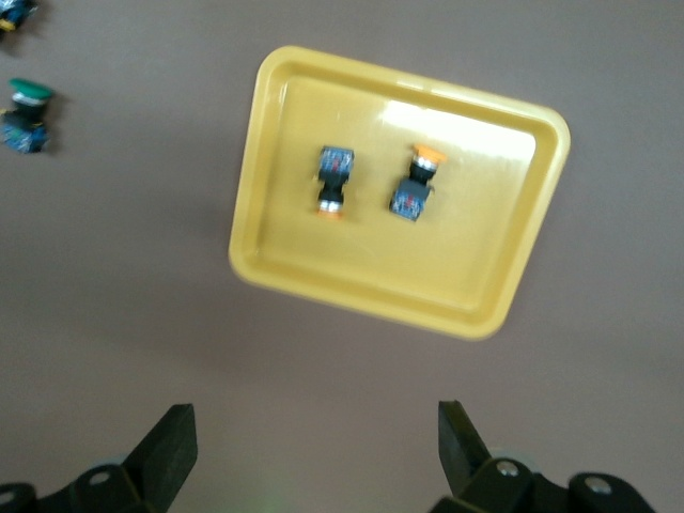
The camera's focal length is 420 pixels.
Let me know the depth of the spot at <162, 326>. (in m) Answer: 0.557
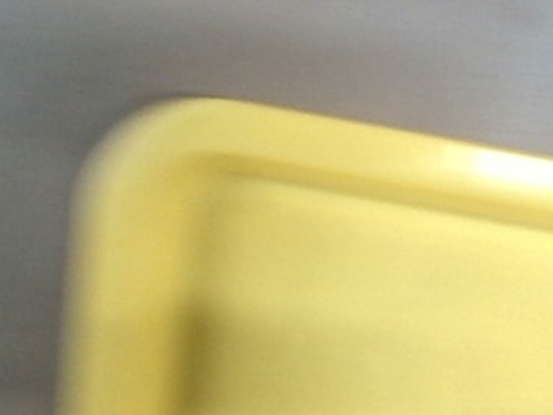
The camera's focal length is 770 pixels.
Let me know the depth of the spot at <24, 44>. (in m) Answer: 0.245
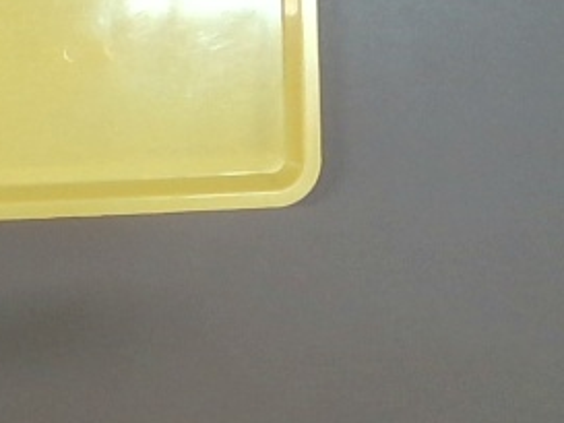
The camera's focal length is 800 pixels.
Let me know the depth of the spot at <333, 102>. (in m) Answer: 0.669
